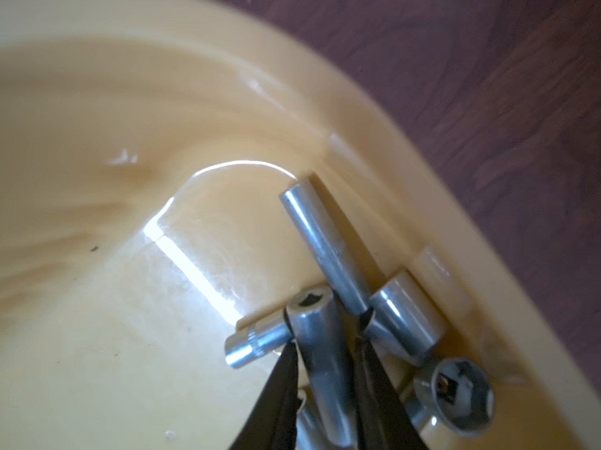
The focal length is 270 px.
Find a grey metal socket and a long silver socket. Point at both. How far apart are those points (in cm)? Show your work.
Grey metal socket: at (267, 335), depth: about 9.5 cm
Long silver socket: at (301, 201), depth: about 9.0 cm
Difference in the image plane: about 4.6 cm
Depth difference = 9.5 - 9.0 = 0.5 cm
Distance = sqrt(difference in the image plane^2 + depth difference^2) = sqrt(4.6^2 + 0.5^2) = 4.6 cm
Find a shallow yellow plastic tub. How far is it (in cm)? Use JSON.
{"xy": [95, 225], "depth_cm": 9.2}
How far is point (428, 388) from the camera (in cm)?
9.0
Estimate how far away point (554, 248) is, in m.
0.103
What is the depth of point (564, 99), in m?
0.095
